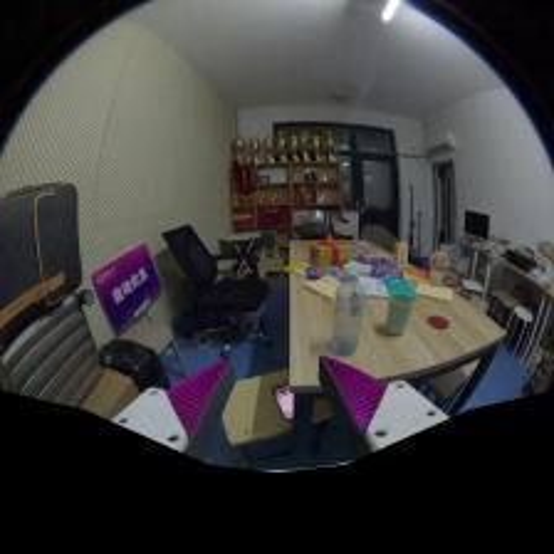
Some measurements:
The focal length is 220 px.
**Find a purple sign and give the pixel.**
column 124, row 285

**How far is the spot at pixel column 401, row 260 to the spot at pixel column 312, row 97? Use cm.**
331.3 cm

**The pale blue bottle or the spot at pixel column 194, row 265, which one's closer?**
the pale blue bottle

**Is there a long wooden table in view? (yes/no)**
yes

